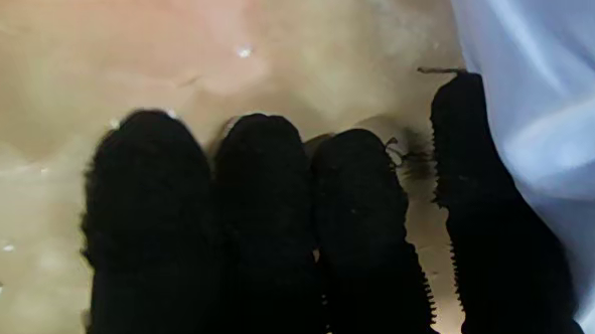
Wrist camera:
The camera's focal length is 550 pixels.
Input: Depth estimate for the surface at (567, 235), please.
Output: roughly 4 inches
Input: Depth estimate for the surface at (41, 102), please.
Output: roughly 4 inches
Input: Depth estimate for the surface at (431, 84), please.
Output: roughly 5 inches
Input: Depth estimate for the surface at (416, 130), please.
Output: roughly 5 inches
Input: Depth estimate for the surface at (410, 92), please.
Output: roughly 5 inches
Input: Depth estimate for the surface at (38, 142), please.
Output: roughly 4 inches
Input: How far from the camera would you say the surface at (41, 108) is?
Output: roughly 4 inches
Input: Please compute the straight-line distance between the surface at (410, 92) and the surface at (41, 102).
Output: roughly 3 inches
